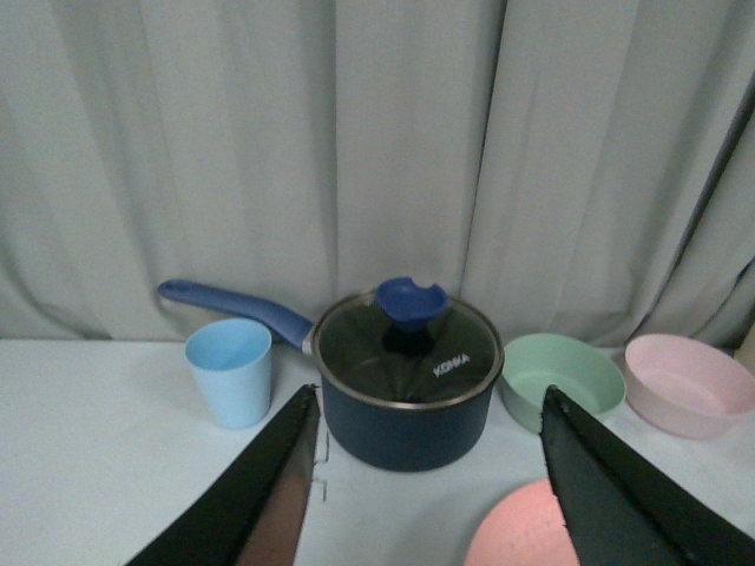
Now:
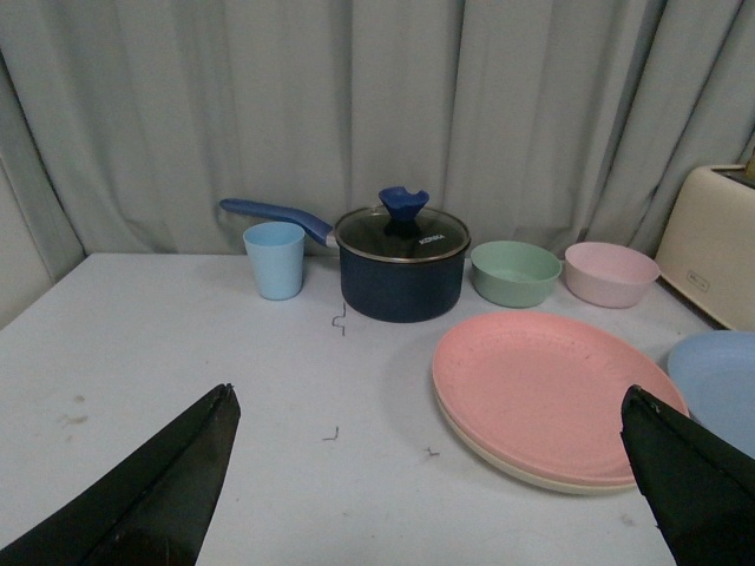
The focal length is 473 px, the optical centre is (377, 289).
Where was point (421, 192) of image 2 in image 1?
[435, 288]
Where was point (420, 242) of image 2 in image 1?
[435, 371]
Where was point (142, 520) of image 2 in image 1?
on the gripper
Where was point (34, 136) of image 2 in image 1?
out of view
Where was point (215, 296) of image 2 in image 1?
[149, 419]
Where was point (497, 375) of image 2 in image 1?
out of view
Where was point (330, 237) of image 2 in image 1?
[308, 344]
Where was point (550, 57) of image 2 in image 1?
[624, 98]
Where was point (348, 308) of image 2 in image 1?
[332, 443]
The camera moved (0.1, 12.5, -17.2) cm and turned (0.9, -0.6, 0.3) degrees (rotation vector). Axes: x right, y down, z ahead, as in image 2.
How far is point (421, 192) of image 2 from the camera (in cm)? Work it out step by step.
Match in image 1: (435, 288)
Lens distortion: small
Without the rotation = (435, 288) rotated by (-0.9, 0.6, -0.3) degrees = (440, 295)
Shift in y = 295 − 192 = 103 px
Pixels from centre = 295 − 289 = 6 px
Depth = (focal length × move down − pixels from centre × move ahead) ÷ shift = (473 × 12.5 − 6 × (-17.2)) ÷ 103 = (5912.5 − (-103.2)) ÷ 103 = 6015.7 ÷ 103 = 58.4 cm
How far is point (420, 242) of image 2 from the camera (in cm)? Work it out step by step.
Match in image 1: (435, 371)
Lens distortion: small
Without the rotation = (435, 371) rotated by (-0.9, 0.6, -0.3) degrees = (441, 378)
Shift in y = 378 − 242 = 136 px
Pixels from centre = 378 − 289 = 89 px
Depth = (focal length × move down − pixels from centre × move ahead) ÷ shift = (473 × 12.5 − 89 × (-17.2)) ÷ 136 = (5912.5 − (-1530.8)) ÷ 136 = 7443.3 ÷ 136 = 54.7 cm
